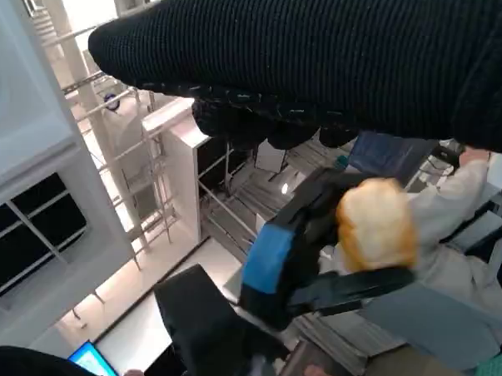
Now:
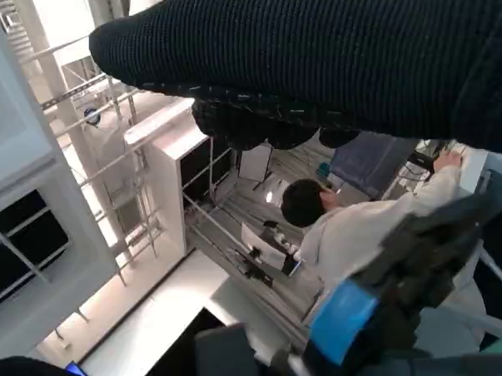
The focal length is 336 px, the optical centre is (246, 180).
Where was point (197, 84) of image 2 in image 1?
on the gripper
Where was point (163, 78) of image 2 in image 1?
on the gripper
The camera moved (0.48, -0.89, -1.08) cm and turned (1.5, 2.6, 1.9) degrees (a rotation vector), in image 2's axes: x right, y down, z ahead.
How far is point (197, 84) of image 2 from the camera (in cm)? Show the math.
Same point in image 1: it moves with the camera, so can't triangulate
Depth ≈ 7.5 cm
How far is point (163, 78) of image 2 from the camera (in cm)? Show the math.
Same point in image 1: it moves with the camera, so can't triangulate
Depth ≈ 7.7 cm
